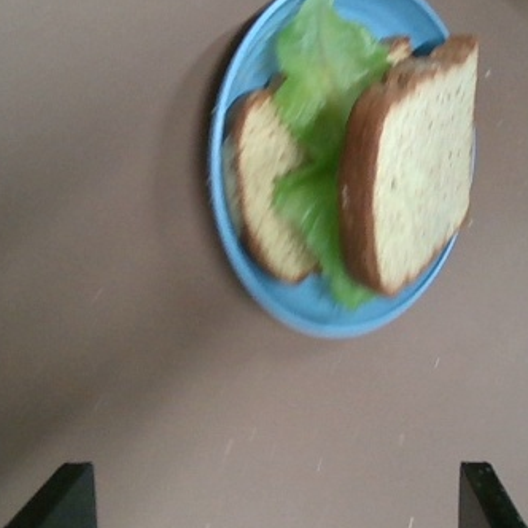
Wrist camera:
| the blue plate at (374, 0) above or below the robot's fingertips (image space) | Above. |
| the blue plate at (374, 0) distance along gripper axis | 0.201 metres. |
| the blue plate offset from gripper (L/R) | 0.042 metres right. |
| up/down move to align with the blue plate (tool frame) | 0.182 metres up. |
